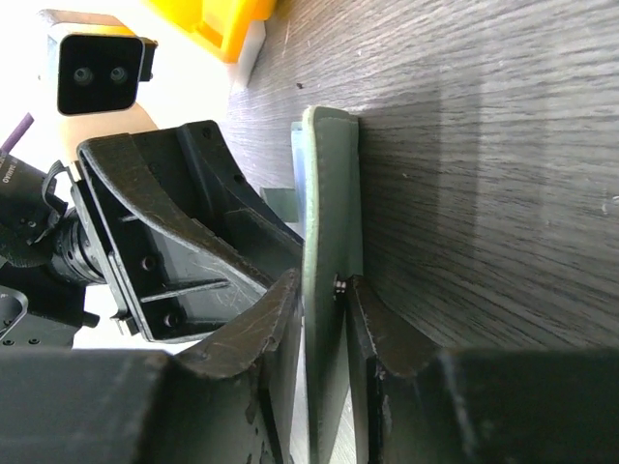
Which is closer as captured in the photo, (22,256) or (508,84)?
(508,84)

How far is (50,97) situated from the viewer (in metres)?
0.20

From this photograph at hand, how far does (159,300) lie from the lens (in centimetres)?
20.4

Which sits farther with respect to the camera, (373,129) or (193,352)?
(373,129)

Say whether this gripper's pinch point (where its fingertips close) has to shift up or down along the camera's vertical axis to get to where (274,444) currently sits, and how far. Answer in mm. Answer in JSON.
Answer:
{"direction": "down", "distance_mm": 18}

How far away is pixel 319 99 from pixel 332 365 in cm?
13.2

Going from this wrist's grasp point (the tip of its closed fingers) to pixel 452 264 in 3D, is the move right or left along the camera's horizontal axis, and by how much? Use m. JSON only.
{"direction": "right", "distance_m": 0.037}

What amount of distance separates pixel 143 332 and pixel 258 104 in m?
0.20

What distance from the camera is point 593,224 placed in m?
0.08

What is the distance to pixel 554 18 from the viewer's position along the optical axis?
78 mm

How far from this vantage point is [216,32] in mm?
247

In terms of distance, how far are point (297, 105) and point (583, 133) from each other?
184 mm

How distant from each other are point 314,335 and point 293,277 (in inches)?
0.99

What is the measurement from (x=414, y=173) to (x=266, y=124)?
208 mm

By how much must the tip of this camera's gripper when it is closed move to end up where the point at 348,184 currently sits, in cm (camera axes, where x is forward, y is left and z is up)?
(0.1, -0.9, 3.5)

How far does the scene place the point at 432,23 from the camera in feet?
0.38

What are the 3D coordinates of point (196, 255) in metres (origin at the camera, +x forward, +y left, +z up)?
(0.190, 0.050, -0.011)

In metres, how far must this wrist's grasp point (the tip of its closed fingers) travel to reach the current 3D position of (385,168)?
0.05

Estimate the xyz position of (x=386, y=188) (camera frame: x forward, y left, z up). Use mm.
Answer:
(153, -29, 16)

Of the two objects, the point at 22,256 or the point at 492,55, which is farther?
the point at 22,256

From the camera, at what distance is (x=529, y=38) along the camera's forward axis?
0.09 m

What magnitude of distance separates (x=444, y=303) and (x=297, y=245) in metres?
0.09

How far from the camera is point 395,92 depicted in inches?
5.45

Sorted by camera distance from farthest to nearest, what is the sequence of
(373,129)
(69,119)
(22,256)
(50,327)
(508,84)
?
(50,327), (22,256), (69,119), (373,129), (508,84)

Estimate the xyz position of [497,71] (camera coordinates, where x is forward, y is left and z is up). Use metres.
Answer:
(0.095, -0.044, 0.037)

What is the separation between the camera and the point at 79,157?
0.19 meters

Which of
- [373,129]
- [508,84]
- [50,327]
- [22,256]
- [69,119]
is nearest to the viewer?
[508,84]
